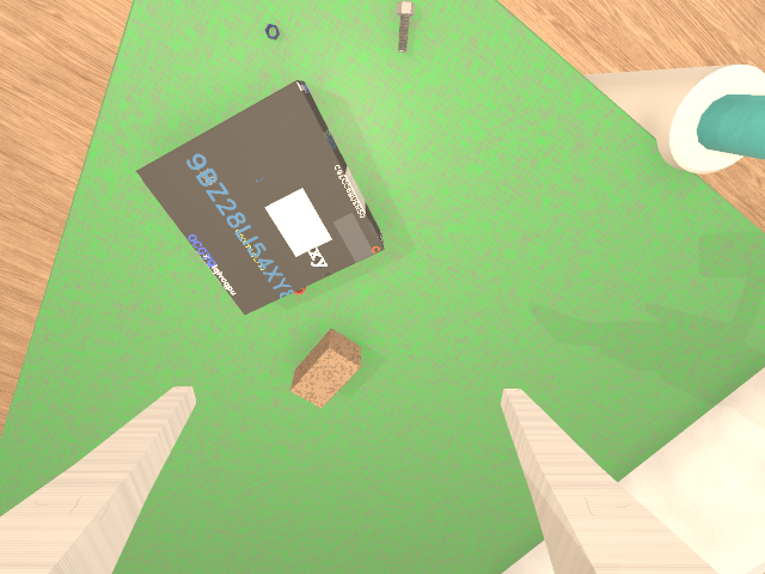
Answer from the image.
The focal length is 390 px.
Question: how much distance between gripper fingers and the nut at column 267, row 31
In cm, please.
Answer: approximately 31.0 centimetres

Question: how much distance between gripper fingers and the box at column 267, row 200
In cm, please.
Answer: approximately 24.4 centimetres

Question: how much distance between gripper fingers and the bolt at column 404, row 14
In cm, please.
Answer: approximately 30.7 centimetres

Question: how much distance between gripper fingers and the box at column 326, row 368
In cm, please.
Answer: approximately 29.6 centimetres

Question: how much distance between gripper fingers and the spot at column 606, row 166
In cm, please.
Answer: approximately 36.8 centimetres

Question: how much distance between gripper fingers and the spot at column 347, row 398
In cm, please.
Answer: approximately 37.6 centimetres

